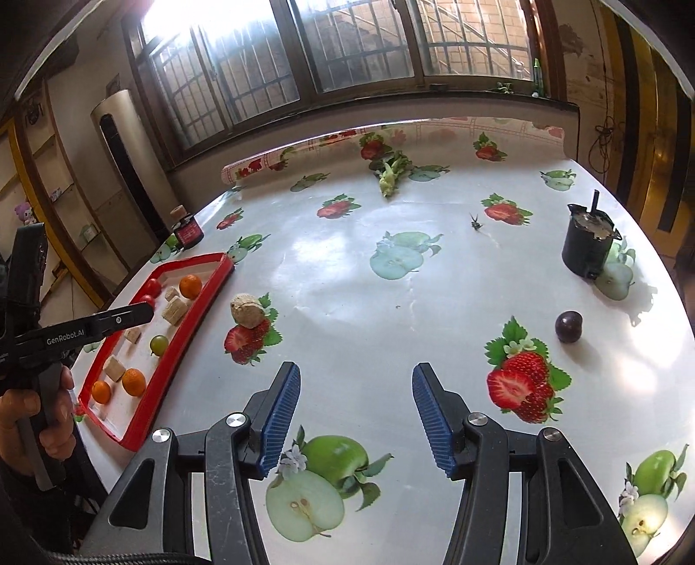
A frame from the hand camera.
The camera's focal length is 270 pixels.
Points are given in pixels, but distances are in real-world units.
Q1. Can you measure pixel (200,476) to pixel (190,222)?
A1. approximately 492mm

Q2. Estimate the camera's range to pixel (171,169).
A2. approximately 1633mm

Q3. Identify the one closer to the camera: pixel (271,497) or pixel (186,156).
A3. pixel (271,497)

Q4. is pixel (186,186) nearer to camera compared to pixel (367,324)
A4. no

Q5. Could you check which is nearer to the camera, pixel (200,476) or pixel (190,222)?
A5. pixel (200,476)

Q6. If you measured straight from pixel (271,497) to pixel (367,324) with a ruler, what would you get?
A6. approximately 173mm

